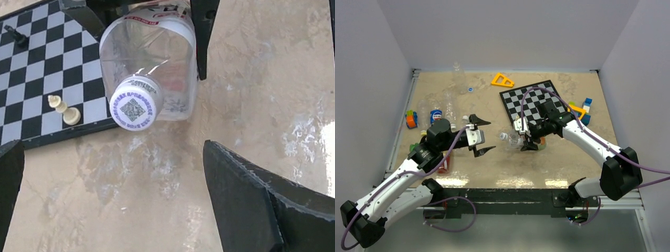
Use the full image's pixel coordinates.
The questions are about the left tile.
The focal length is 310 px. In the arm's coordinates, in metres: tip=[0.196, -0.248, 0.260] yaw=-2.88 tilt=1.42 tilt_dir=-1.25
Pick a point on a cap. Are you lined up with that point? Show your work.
Cap: pixel (134, 105)
Going straight down, the gripper lands at: (202, 231)
Error right in the picture ≈ 0.005 m (measured parallel to the ground, though from here the point appears left of the landing spot)
Error up in the picture ≈ 0.034 m
Picture right, in the arm's axes = (cos(yaw), sin(yaw)) = (cos(-2.88), sin(-2.88)) = (-0.966, -0.259)
Picture up, in the arm's axes = (-sin(yaw), cos(yaw)) = (0.259, -0.966)
Move = error right × picture right + error up × picture up = 0.005 × (-0.966, -0.259) + 0.034 × (0.259, -0.966) = (0.004, -0.034) m
Target = tip + move = (0.196, -0.248) + (0.004, -0.034) = (0.200, -0.282) m
Distance to move = √(0.004² + (-0.034)²) = 0.034 m
Lined up (within 0.02 m)? 0.034 ≥ 0.02, so no
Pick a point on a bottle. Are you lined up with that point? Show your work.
Bottle: pixel (156, 57)
Going straight down, the gripper lands at: (202, 231)
Error right in the picture ≈ 0.016 m (measured parallel to the ground, though from here the point appears left of the landing spot)
Error up in the picture ≈ 0.079 m
Picture right, in the arm's axes = (cos(yaw), sin(yaw)) = (cos(-2.88), sin(-2.88)) = (-0.966, -0.259)
Picture up, in the arm's axes = (-sin(yaw), cos(yaw)) = (0.259, -0.966)
Move = error right × picture right + error up × picture up = 0.016 × (-0.966, -0.259) + 0.079 × (0.259, -0.966) = (0.005, -0.080) m
Target = tip + move = (0.196, -0.248) + (0.005, -0.080) = (0.201, -0.328) m
Distance to move = √(0.005² + (-0.080)²) = 0.080 m
Lined up (within 0.02 m)? 0.080 ≥ 0.02, so no
